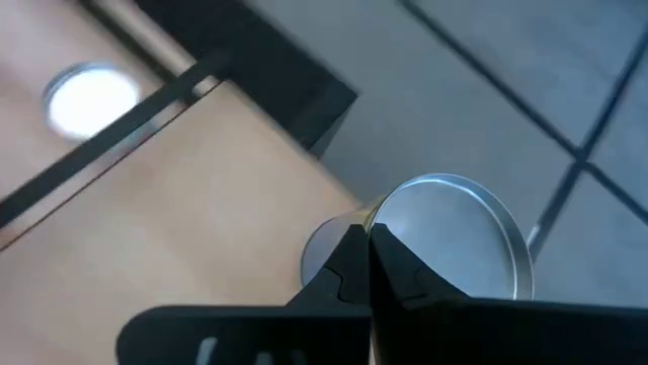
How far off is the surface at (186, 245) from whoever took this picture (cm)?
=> 19.8 cm.
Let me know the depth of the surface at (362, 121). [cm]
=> 129.0 cm.
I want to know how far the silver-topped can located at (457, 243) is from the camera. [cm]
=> 14.0 cm.
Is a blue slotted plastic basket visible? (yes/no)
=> No.
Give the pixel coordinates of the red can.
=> Not in frame.
